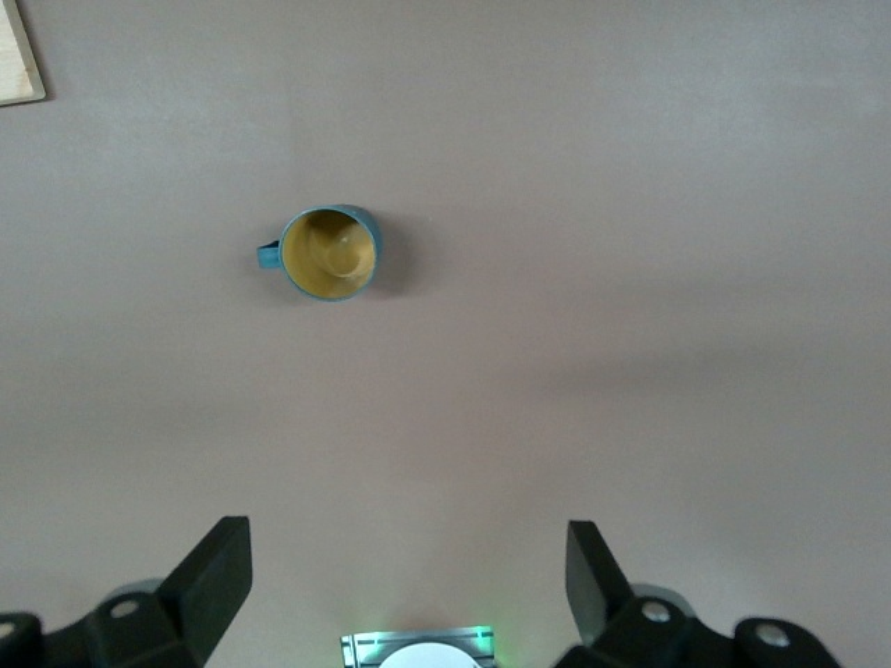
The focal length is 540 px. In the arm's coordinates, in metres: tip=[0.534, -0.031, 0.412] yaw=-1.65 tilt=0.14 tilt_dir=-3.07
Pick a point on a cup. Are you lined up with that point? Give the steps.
Cup: at (329, 247)
Spot straight below the gripper: (426, 292)
Gap right in the picture ~ -0.097 m
Gap up in the picture ~ 0.048 m
Picture right, in the arm's axes = (cos(yaw), sin(yaw)) = (cos(-1.65), sin(-1.65)) = (-0.079, -0.997)
Picture up, in the arm's axes = (-sin(yaw), cos(yaw)) = (0.997, -0.079)
Move = gap right * picture right + gap up * picture up = -0.097 * (-0.079, -0.997) + 0.048 * (0.997, -0.079) = (0.056, 0.093) m
New position = tip + move = (0.534, -0.031) + (0.056, 0.093) = (0.590, 0.062) m
Length of the move = sqrt(0.056**2 + 0.093**2) = 0.109 m
Lined up (within 0.02 m)? 0.109 >= 0.02, so no
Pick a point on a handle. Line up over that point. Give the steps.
Handle: at (267, 253)
Spot straight below the gripper: (426, 292)
Gap right in the picture ~ -0.135 m
Gap up in the picture ~ 0.050 m
Picture right, in the arm's axes = (cos(yaw), sin(yaw)) = (cos(-1.65), sin(-1.65)) = (-0.079, -0.997)
Picture up, in the arm's axes = (-sin(yaw), cos(yaw)) = (0.997, -0.079)
Move = gap right * picture right + gap up * picture up = -0.135 * (-0.079, -0.997) + 0.050 * (0.997, -0.079) = (0.061, 0.131) m
New position = tip + move = (0.534, -0.031) + (0.061, 0.131) = (0.595, 0.100) m
Length of the move = sqrt(0.061**2 + 0.131**2) = 0.145 m
Lined up before the move (within 0.02 m)? 0.145 >= 0.02, so no
